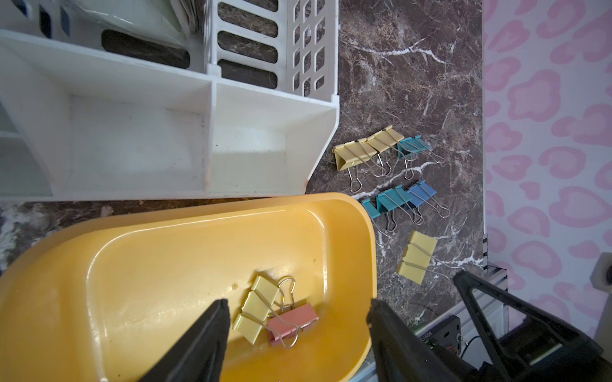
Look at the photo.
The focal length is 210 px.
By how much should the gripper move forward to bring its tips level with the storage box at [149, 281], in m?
Around 0.061 metres forward.

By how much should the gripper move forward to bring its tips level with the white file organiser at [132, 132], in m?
Around 0.087 metres forward.

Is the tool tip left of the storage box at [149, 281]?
No.

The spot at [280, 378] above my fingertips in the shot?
No.

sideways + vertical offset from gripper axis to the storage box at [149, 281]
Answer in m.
It's 0.121 metres left and 0.051 metres down in the gripper's frame.

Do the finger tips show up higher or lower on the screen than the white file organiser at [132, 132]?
The finger tips are lower in the photo.

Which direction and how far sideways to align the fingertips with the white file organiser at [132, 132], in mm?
115 millimetres left or so.

